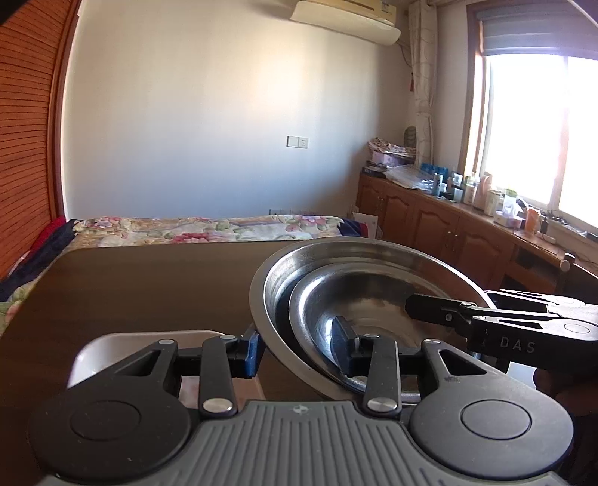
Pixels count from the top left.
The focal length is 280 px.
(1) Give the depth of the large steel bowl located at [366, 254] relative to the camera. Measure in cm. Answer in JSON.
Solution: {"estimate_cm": 22.9}
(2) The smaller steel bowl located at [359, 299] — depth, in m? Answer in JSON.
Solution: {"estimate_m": 0.214}
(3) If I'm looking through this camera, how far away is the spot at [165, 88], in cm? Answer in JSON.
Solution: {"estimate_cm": 149.1}
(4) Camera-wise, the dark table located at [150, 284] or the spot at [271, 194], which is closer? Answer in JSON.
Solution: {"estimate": "dark table located at [150, 284]"}
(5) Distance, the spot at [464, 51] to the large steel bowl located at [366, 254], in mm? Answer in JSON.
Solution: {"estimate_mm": 2140}
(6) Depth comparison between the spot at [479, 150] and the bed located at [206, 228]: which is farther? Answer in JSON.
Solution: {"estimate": "spot at [479, 150]"}
